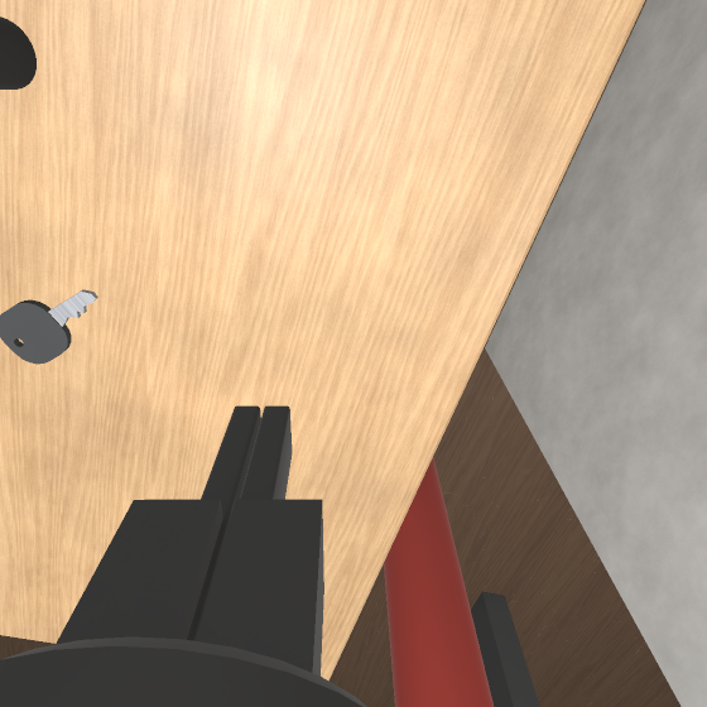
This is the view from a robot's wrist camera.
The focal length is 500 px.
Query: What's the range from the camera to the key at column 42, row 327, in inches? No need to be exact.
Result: 8 in
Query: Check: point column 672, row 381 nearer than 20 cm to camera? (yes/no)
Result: No
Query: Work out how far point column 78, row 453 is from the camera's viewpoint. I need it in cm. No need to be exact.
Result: 24 cm
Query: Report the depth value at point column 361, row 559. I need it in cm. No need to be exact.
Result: 28 cm
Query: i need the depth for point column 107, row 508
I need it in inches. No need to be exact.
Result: 10 in
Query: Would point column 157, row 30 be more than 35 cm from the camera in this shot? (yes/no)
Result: No
